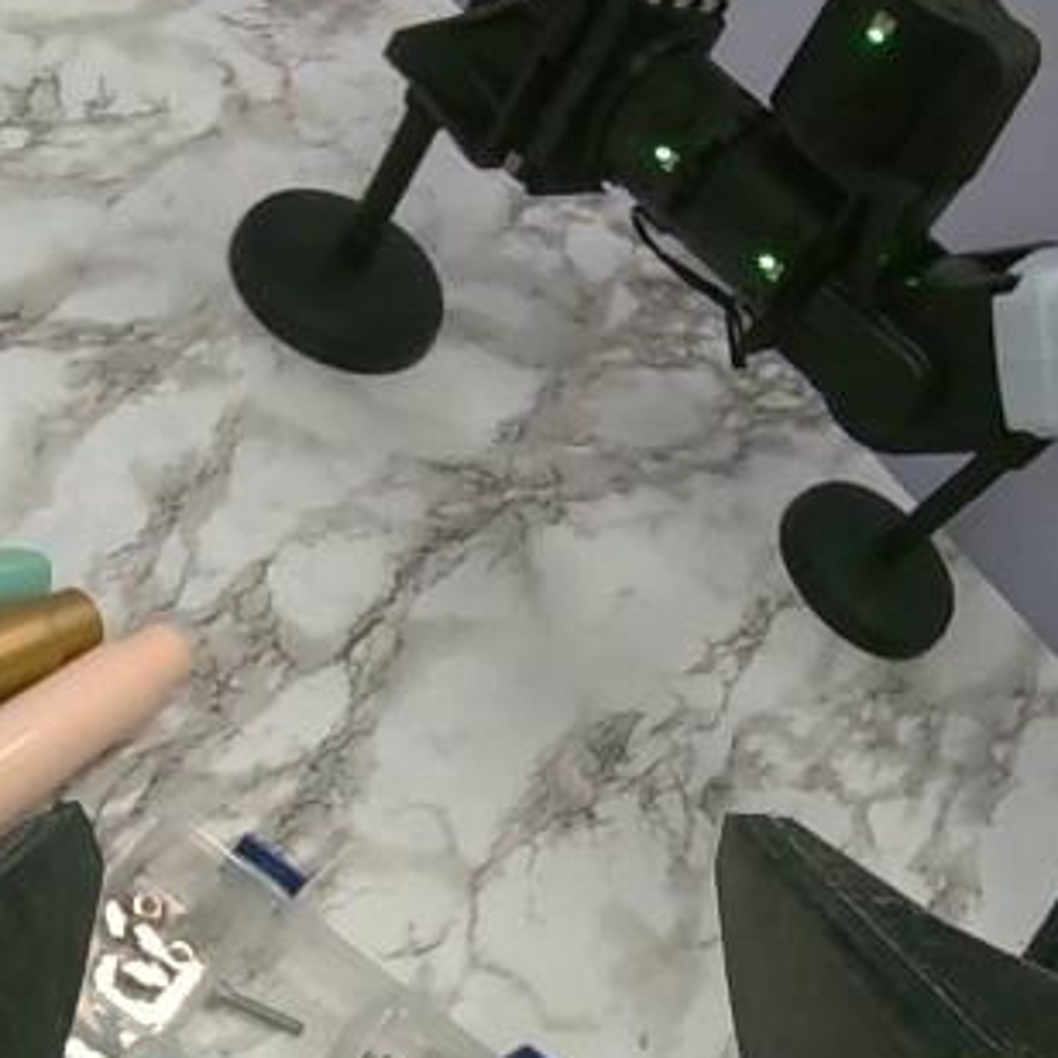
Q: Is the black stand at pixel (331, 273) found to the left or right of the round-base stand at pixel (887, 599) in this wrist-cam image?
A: left
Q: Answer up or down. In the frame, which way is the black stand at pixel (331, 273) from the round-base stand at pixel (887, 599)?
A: up
